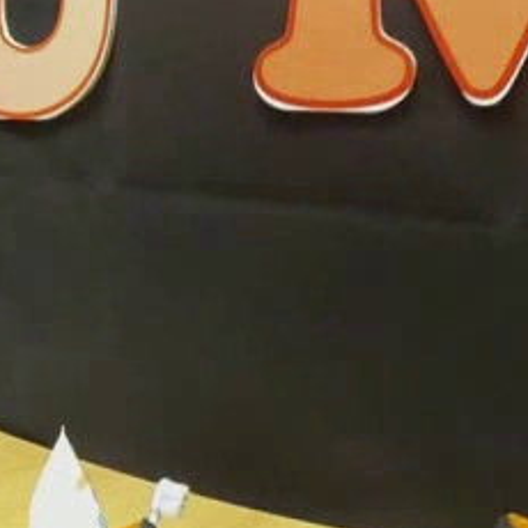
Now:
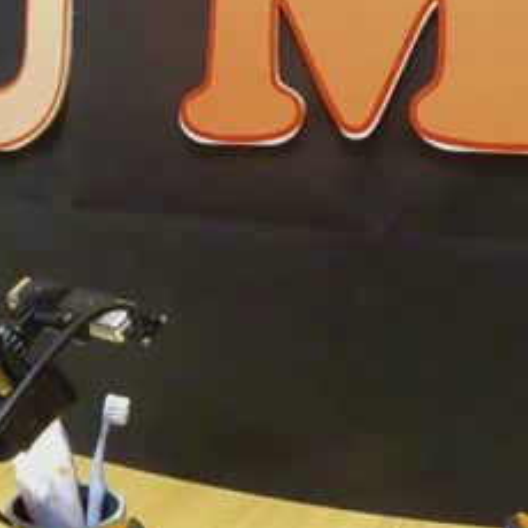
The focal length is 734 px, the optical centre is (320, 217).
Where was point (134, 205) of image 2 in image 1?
[197, 187]
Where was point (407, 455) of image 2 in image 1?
[527, 494]
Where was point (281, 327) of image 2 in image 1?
[380, 339]
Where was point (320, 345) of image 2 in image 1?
[429, 363]
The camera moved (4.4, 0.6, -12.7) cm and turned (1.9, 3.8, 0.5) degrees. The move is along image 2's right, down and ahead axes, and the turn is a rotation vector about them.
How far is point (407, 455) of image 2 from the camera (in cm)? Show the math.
Same point in image 1: (527, 494)
Lens distortion: too large to triangulate
Estimated depth ≈ 61.5 cm
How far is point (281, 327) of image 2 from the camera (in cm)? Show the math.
Same point in image 1: (380, 339)
Lens distortion: too large to triangulate
Estimated depth ≈ 64.1 cm
